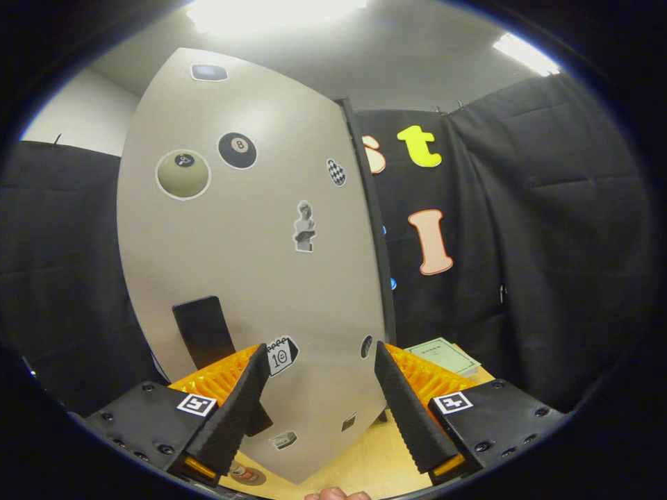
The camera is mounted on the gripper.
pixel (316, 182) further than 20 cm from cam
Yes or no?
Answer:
Yes
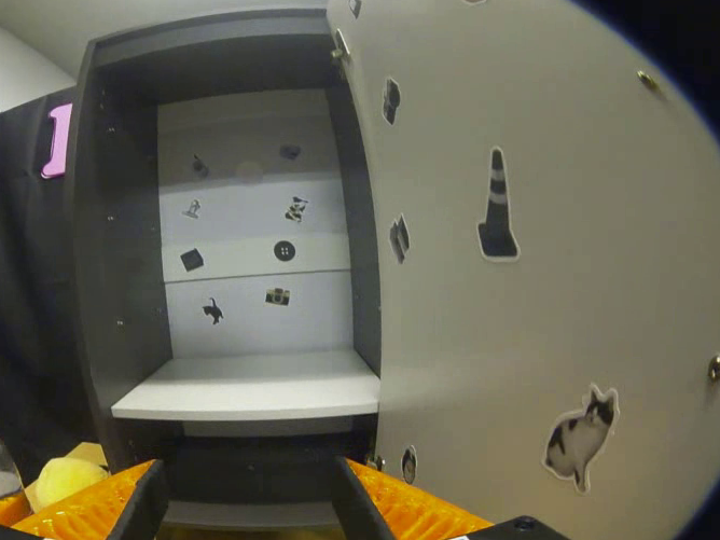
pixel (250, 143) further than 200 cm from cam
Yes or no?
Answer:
No
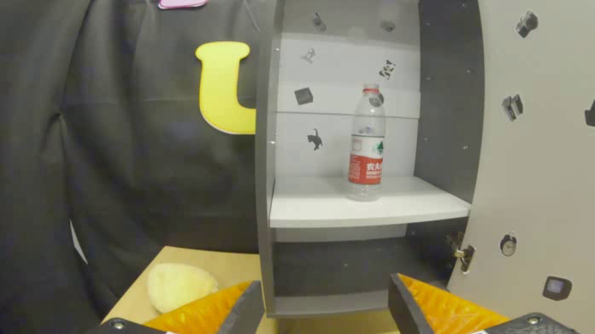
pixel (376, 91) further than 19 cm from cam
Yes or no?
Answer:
Yes
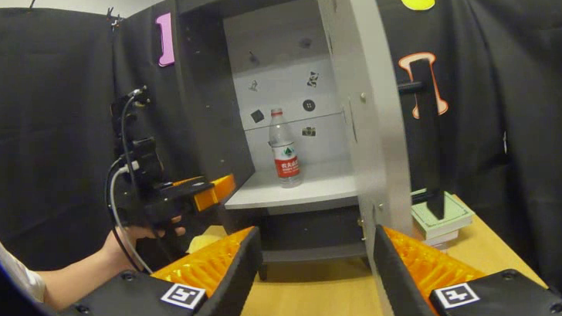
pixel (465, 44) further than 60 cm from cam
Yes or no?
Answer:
Yes
